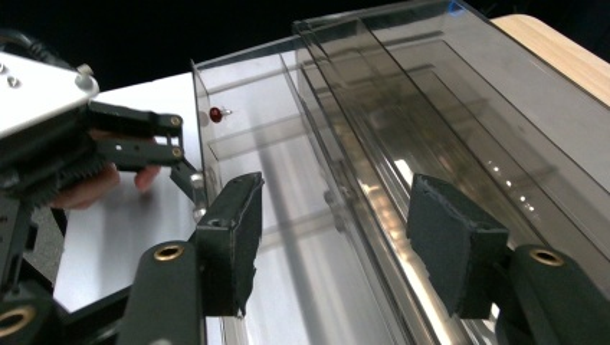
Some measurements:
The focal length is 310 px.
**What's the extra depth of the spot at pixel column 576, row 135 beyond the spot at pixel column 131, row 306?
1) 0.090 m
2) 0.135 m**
2

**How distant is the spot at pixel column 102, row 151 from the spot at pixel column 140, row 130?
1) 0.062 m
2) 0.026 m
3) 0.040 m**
2

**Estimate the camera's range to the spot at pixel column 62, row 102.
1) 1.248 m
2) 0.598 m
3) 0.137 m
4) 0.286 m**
3

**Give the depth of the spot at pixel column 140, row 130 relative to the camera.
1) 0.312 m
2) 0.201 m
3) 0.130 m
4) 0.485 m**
2

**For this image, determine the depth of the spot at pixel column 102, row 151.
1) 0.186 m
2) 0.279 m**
1

